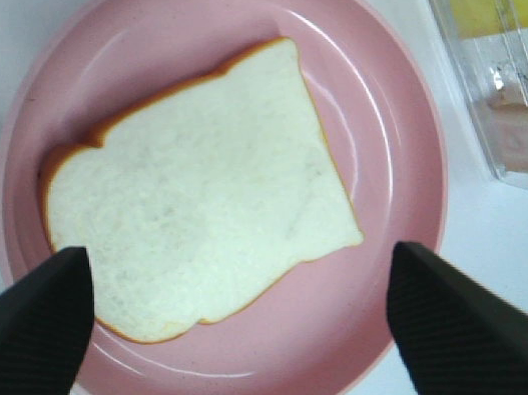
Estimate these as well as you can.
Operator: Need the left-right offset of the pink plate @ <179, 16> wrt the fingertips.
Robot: 2.5cm to the left
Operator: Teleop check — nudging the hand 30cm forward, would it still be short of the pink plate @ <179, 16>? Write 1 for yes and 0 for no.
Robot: 0
